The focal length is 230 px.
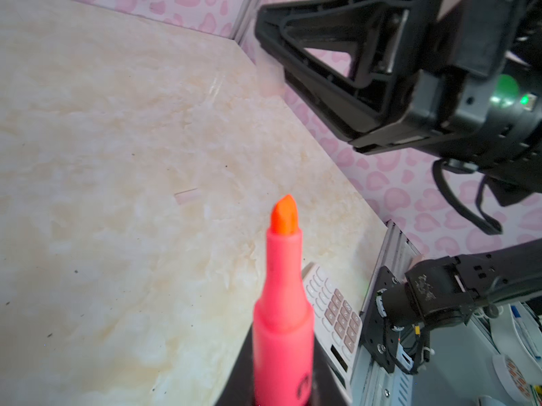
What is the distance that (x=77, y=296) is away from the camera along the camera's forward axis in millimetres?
209

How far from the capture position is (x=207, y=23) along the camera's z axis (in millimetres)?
648

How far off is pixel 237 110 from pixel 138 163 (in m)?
0.266

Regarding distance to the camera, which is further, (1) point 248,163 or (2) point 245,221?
(1) point 248,163

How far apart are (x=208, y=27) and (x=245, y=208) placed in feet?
1.887

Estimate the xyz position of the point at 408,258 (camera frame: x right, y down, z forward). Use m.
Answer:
(0.372, 0.142, 0.600)

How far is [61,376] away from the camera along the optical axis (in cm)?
18.0

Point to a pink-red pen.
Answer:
[283, 298]

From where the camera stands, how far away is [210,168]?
37.5 cm

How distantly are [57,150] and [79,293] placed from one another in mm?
155

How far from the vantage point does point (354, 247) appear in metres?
0.489

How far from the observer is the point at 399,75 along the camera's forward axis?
104 millimetres

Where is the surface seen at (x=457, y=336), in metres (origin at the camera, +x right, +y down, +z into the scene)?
(0.445, 0.297, 0.523)

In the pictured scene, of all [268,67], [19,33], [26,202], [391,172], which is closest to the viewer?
[268,67]

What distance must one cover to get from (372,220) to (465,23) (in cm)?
57.1

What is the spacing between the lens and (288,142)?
56.4 cm

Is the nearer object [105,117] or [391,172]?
[105,117]

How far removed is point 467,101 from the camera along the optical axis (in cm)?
8.7
